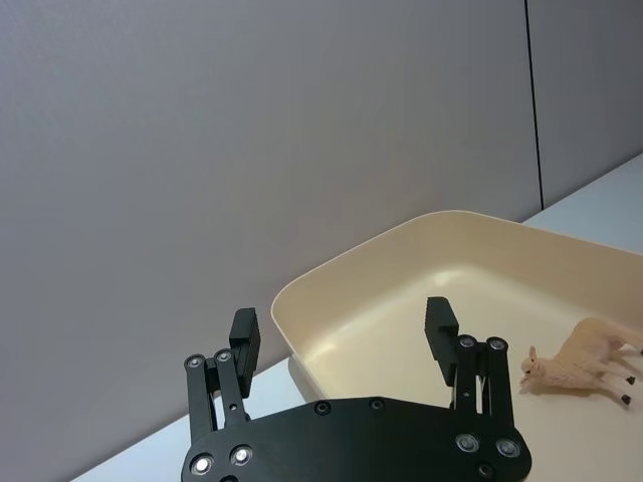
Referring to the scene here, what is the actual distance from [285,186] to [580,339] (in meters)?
0.281

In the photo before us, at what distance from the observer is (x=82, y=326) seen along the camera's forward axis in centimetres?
32.3

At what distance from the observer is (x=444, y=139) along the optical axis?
17.68 inches

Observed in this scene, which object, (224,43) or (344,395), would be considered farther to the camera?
(344,395)

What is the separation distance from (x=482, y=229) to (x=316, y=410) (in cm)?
35.2

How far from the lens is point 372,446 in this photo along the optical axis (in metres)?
0.109

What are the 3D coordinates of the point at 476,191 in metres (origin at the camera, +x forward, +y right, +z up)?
(0.493, 0.192, 0.055)

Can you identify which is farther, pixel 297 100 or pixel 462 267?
pixel 462 267

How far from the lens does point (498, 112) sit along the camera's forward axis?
1.561ft

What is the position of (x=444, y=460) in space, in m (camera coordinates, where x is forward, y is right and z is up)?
(0.103, 0.032, -0.059)

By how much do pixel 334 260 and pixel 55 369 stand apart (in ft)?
0.862

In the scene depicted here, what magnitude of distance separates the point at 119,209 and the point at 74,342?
0.386 feet

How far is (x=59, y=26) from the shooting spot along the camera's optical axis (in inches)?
10.63

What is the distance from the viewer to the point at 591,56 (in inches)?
20.53

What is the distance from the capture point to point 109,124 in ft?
0.975

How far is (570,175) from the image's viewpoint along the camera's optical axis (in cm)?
56.7

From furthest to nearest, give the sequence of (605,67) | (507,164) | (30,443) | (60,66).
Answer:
(605,67) → (507,164) → (30,443) → (60,66)
